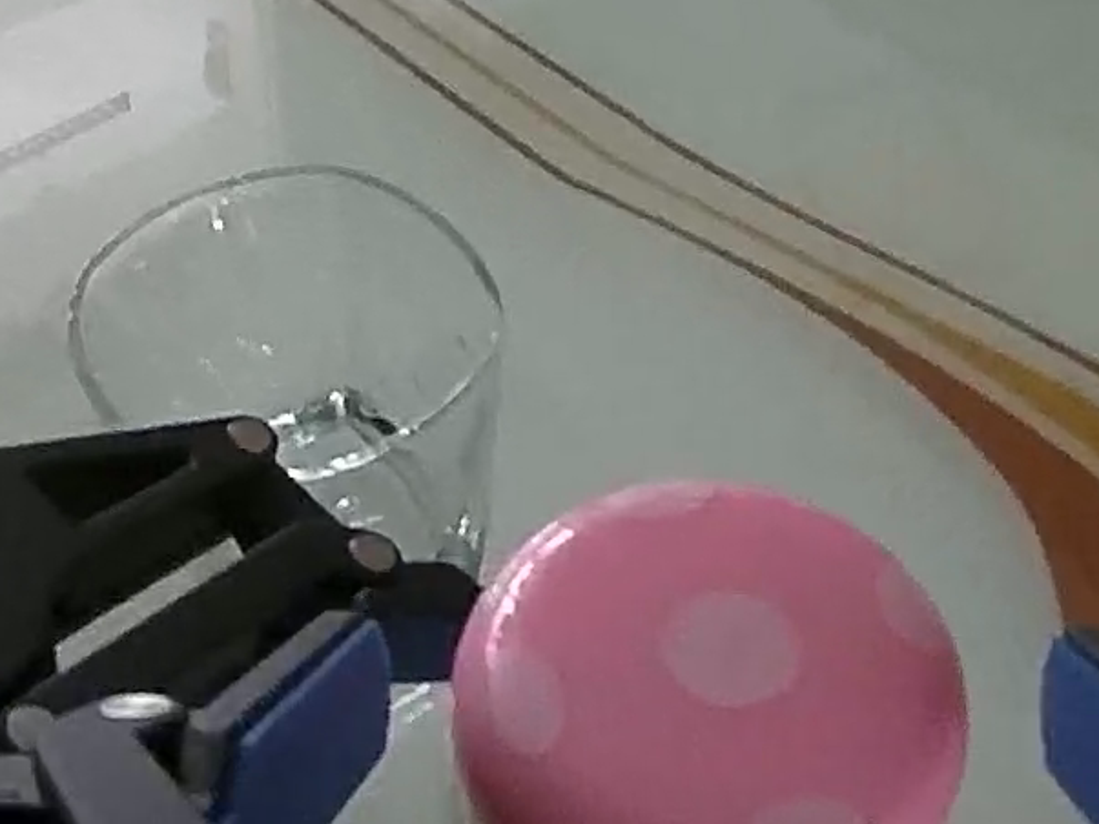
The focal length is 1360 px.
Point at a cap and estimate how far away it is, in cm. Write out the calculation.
Pixel: (715, 741)
Opposite edges: (454, 721), (966, 721)
Size in pixels = 966 − 454 = 512 px
Actual size ≈ 5.4 cm
Depth = focal length × actual size / size in pixels = 1360 × 5.4 / 512 = 14.3 cm
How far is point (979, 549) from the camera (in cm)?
36.6
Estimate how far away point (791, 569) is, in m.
0.144
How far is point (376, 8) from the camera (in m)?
0.512
